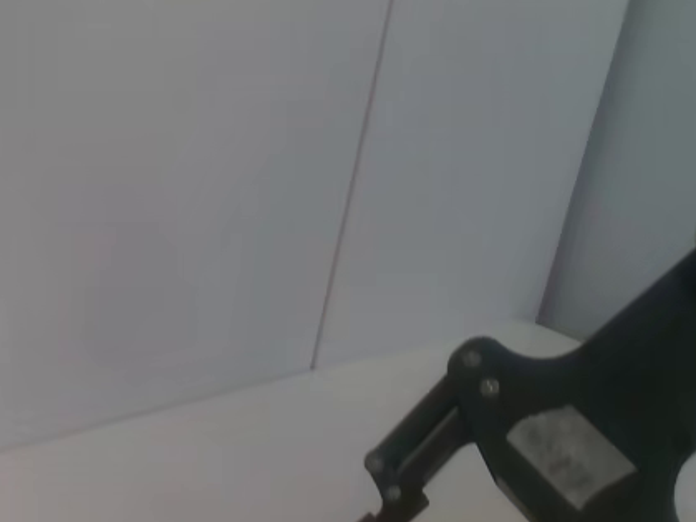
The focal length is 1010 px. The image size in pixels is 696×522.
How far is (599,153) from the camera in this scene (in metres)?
1.001

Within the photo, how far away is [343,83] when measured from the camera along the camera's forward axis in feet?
2.152

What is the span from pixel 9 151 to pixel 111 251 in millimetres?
89

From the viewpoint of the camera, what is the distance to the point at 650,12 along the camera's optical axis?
37.64 inches

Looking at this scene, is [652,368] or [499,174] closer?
[652,368]

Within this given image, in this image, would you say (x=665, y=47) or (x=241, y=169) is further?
(x=665, y=47)

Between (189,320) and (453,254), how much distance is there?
306mm

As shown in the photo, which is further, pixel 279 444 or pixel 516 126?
pixel 516 126

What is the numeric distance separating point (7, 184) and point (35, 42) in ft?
0.221

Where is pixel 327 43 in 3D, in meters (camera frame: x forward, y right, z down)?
(0.630, -0.013, -0.133)

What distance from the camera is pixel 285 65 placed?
607mm

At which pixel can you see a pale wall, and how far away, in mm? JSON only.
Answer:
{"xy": [96, 164], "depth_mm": 521}

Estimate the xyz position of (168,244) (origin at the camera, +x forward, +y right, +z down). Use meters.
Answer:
(0.583, -0.103, -0.009)

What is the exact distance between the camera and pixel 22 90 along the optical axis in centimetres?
47.3

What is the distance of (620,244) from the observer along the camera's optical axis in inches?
39.28

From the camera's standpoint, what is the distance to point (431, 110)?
0.750m

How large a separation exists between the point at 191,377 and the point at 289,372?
4.11 inches

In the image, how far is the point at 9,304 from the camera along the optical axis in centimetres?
50.9
